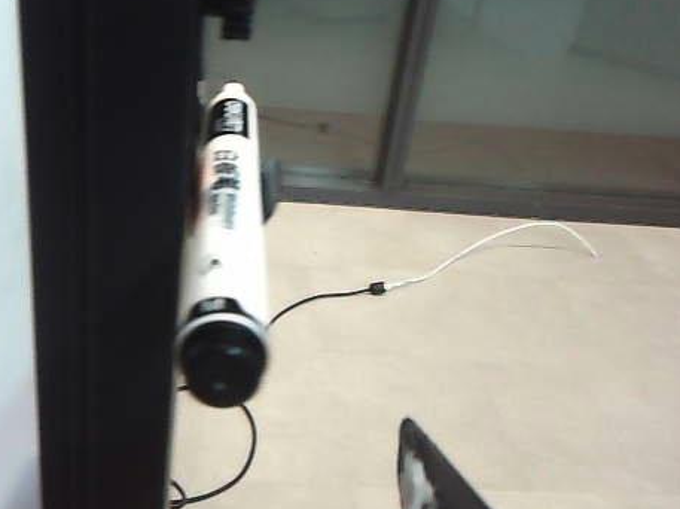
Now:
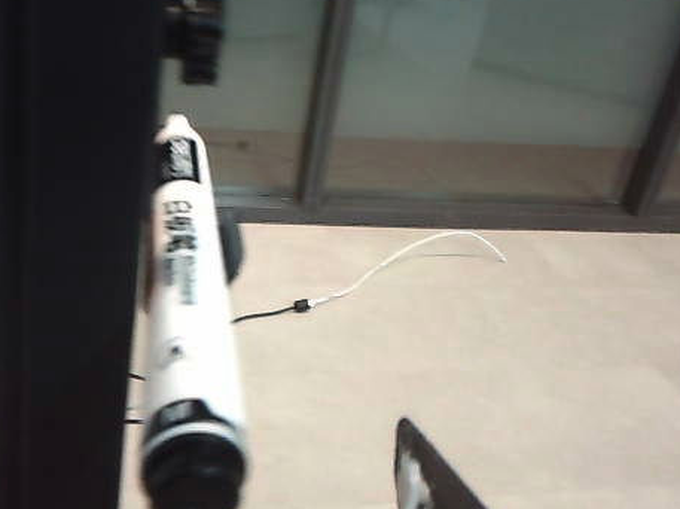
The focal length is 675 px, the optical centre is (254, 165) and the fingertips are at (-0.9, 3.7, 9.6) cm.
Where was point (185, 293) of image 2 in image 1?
[226, 221]
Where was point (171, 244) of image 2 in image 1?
[217, 184]
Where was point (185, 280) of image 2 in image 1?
[227, 211]
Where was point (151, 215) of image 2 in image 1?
[199, 156]
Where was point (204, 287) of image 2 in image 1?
[243, 219]
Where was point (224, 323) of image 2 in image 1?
[259, 248]
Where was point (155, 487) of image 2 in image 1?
[190, 361]
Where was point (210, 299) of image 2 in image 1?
[247, 228]
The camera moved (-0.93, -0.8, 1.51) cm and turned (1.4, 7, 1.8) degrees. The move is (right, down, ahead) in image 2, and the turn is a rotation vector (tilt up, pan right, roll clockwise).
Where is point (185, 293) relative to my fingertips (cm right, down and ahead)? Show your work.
Match in image 1: (226, 221)
Lens distortion: small
Corrected for the turn = (226, 221) rotated by (-1.4, -7, -1.8) degrees = (144, 241)
Disparity in y = 241 - 293 = -52 px
Pixels from centre = 241 - 165 = 76 px
Depth = (focal length * move down - pixels from centre * move ahead) / disparity = (675 * (-0.8) - 76 * 1.51) / (-52) = (-540 - 114.76) / (-52) = -654.76 / (-52) = 12.6 cm
Right of the camera = (x - centre x) * depth / focal length = (185 - 254) * 12.6 / 675 = -1.3 cm
Down from the camera = (y - centre y) * depth / focal length = (293 - 165) * 12.6 / 675 = 2.4 cm
From the fingertips = (right, down, depth) - fingertips = (-1.3, 2.4, 12.6) - (-0.9, 3.7, 9.6) = (-0.4, -1.3, 3.0) cm
Between the fingers? no
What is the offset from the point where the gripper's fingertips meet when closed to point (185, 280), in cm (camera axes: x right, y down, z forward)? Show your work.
Match in image 1: (227, 211)
Lens distortion: small
Corrected for the turn = (227, 211) rotated by (-1.4, -7, -1.8) degrees = (145, 230)
Disparity in y = 230 - 280 = -50 px
Pixels from centre = 230 - 165 = 65 px
Depth = (focal length * move down - pixels from centre * move ahead) / disparity = (675 * (-0.8) - 65 * 1.51) / (-50) = (-540 - 98.15) / (-50) = -638.15 / (-50) = 12.8 cm
Right of the camera = (x - centre x) * depth / focal length = (185 - 254) * 12.8 / 675 = -1.3 cm
Down from the camera = (y - centre y) * depth / focal length = (280 - 165) * 12.8 / 675 = 2.2 cm
From the fingertips = (right, down, depth) - fingertips = (-1.3, 2.2, 12.8) - (-0.9, 3.7, 9.6) = (-0.4, -1.5, 3.2) cm
Between the fingers? no
